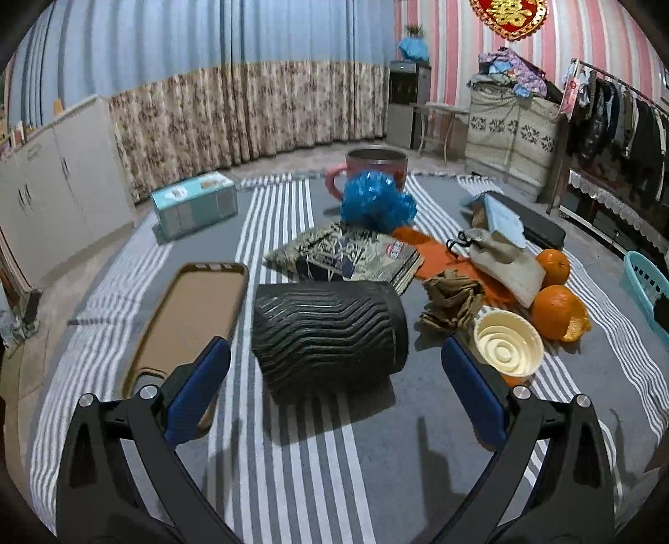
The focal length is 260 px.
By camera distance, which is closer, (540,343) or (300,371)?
(300,371)

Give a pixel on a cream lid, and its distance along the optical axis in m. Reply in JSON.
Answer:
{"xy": [508, 343], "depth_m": 0.159}

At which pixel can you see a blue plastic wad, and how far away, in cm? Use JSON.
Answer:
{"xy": [376, 201], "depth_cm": 24.5}

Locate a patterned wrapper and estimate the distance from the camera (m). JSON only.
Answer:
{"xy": [356, 253], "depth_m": 0.239}

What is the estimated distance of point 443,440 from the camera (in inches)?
4.49

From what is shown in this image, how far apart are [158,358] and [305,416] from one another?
116 mm

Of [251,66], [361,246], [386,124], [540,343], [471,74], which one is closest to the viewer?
[540,343]

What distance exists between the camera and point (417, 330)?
0.180m

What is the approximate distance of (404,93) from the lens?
2.282 m

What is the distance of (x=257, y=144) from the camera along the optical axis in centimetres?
212.6

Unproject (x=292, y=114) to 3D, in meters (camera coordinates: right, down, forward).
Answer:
(-0.399, -1.459, 2.165)

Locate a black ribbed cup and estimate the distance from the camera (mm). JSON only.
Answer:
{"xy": [330, 331], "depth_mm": 113}

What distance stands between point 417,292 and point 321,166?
1964 millimetres

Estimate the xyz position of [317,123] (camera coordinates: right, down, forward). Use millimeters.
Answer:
(-169, -1467, 2378)

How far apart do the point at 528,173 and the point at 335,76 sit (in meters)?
2.034

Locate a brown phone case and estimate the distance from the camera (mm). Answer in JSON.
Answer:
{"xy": [188, 318], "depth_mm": 180}

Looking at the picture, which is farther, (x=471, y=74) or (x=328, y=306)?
(x=471, y=74)

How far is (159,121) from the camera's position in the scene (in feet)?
4.704

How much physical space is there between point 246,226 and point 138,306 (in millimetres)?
161

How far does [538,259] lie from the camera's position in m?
0.210

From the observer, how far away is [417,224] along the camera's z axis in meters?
0.298

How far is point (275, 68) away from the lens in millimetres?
1780

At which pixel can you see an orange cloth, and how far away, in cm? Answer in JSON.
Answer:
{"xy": [439, 255], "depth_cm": 24.8}
